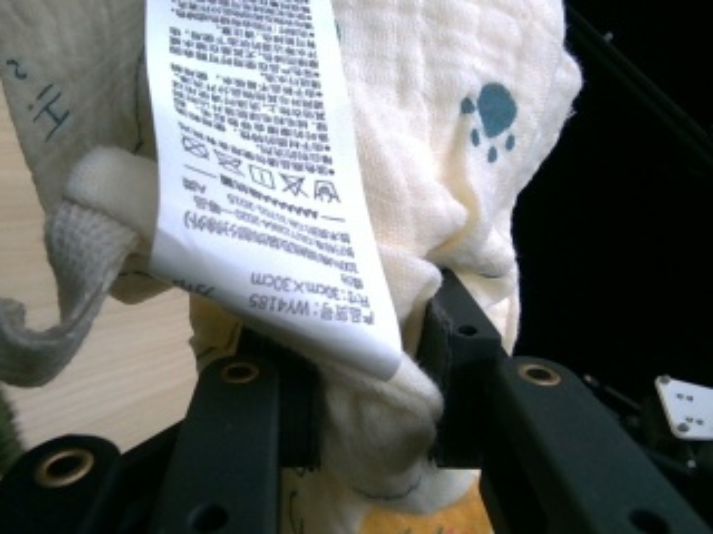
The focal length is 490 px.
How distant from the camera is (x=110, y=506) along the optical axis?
53 millimetres

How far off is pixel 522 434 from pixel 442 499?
0.029 metres

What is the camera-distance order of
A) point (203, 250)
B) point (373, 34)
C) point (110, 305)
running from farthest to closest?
point (110, 305)
point (373, 34)
point (203, 250)

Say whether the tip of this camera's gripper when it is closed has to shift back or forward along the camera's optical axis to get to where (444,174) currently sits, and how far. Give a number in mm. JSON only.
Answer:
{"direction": "back", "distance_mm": 22}

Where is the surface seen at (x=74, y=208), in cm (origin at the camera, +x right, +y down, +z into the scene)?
(-4.2, -0.9, 6.8)

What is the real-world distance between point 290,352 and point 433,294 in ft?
0.092

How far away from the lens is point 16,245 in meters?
0.298

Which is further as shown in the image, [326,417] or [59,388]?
[59,388]

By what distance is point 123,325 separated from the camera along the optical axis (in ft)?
1.034

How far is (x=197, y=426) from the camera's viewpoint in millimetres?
60

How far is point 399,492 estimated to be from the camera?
0.273 feet

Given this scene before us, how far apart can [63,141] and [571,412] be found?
0.090m

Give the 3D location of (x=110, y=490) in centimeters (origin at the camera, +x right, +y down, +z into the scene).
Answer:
(-2.8, 2.6, 5.3)

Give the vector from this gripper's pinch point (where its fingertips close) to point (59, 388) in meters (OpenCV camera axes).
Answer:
(-0.171, 0.062, 0.150)

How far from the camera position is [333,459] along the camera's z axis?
8.2 centimetres

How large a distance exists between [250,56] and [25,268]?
29.4 cm

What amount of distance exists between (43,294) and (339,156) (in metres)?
0.292

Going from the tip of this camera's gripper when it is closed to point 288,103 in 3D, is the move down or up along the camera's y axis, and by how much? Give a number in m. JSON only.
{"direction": "up", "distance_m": 0.034}

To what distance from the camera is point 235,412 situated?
63 millimetres

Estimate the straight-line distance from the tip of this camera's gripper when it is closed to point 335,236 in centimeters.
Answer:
4.0

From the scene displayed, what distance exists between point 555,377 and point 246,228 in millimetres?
52

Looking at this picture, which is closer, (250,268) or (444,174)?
(250,268)

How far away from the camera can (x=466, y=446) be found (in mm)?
83

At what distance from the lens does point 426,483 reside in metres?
0.085

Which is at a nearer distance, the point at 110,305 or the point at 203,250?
the point at 203,250

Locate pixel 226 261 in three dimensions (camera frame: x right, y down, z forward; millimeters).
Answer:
(-18, -1, 67)

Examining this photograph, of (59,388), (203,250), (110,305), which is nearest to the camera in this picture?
(203,250)
